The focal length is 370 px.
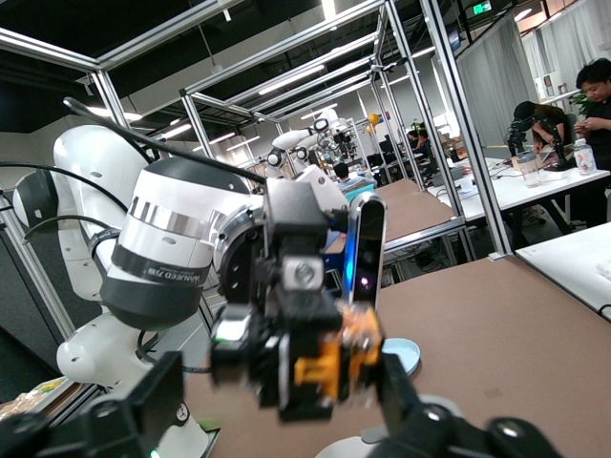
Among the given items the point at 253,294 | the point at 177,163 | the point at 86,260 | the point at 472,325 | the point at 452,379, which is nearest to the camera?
the point at 253,294

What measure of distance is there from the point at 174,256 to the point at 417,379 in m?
0.686

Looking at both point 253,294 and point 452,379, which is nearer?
point 253,294

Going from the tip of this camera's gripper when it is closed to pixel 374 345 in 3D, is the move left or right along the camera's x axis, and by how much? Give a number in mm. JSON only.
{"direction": "right", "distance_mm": 38}

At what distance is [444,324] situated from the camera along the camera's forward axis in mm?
1009

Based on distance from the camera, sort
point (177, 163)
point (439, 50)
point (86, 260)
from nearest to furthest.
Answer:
point (177, 163), point (86, 260), point (439, 50)

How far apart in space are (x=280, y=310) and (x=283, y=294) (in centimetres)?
1.1

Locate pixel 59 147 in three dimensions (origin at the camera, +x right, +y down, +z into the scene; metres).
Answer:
(-0.348, -0.116, 0.512)

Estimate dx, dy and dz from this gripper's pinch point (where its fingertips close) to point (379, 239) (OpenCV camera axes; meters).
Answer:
(0.056, -0.054, 0.069)

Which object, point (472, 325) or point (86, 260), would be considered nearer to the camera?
point (86, 260)

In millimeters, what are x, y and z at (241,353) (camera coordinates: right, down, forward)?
(-29, 54, 160)

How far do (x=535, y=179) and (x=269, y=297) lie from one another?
2.346m

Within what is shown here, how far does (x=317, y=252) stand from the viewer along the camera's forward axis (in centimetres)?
19.3

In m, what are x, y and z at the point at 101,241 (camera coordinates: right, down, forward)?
(-0.260, 0.014, 0.463)

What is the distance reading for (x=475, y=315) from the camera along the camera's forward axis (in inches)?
39.06

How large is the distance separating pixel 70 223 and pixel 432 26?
1158mm

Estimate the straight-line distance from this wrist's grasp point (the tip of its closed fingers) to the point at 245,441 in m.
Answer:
0.820

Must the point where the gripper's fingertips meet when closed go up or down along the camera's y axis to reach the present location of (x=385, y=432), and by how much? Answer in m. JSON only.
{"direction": "down", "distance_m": 0.223}

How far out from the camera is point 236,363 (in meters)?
0.161

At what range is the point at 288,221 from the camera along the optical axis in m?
0.195

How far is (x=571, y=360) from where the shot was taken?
2.355ft

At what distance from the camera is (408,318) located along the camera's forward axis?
1118mm

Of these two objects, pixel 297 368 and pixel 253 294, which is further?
pixel 253 294

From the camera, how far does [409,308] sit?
3.860 feet

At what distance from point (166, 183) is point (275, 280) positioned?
20.8 centimetres

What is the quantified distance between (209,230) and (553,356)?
757mm

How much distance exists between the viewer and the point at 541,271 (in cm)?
108.4
